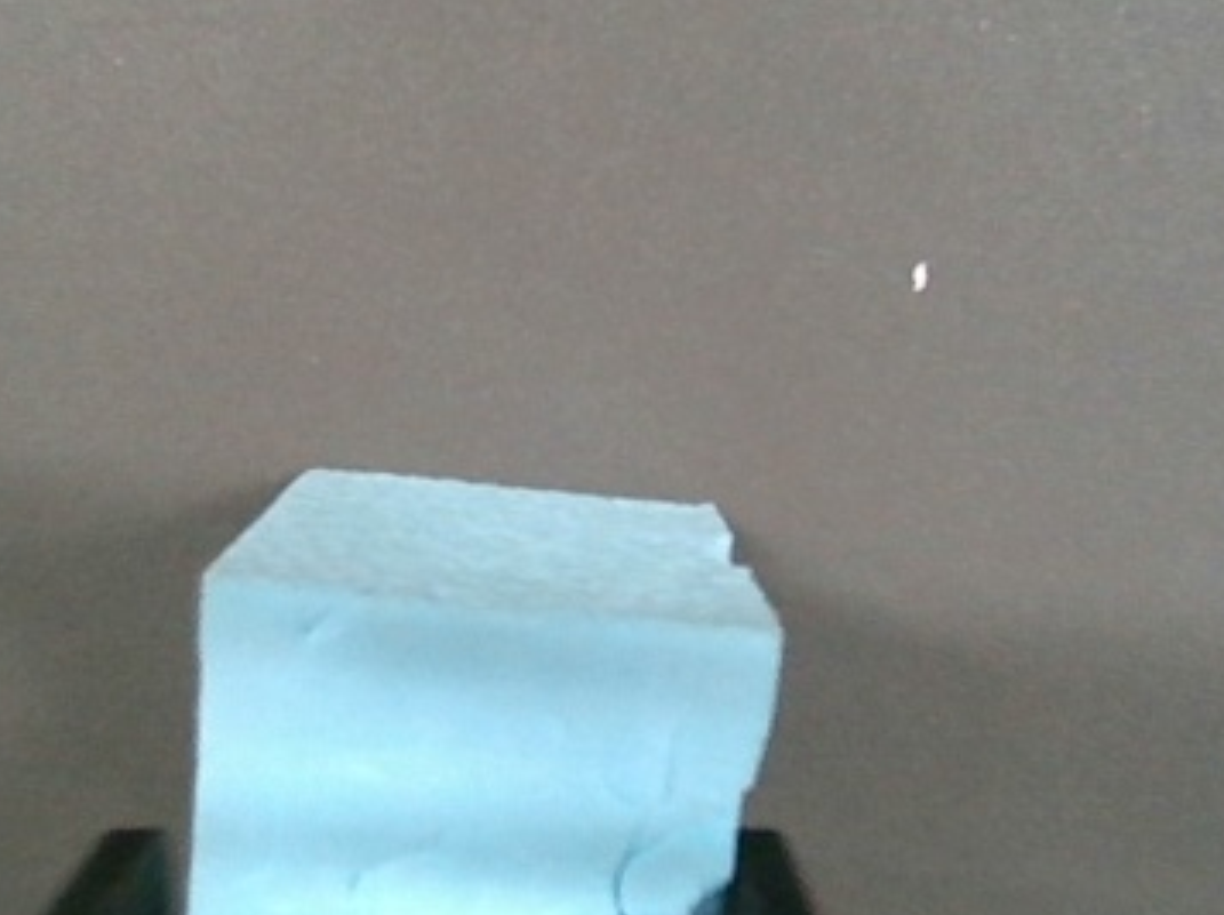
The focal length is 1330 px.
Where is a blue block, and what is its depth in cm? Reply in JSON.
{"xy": [488, 704], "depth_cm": 13.5}
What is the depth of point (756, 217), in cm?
18.1
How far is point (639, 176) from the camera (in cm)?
18.0
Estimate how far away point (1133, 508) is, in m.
0.186
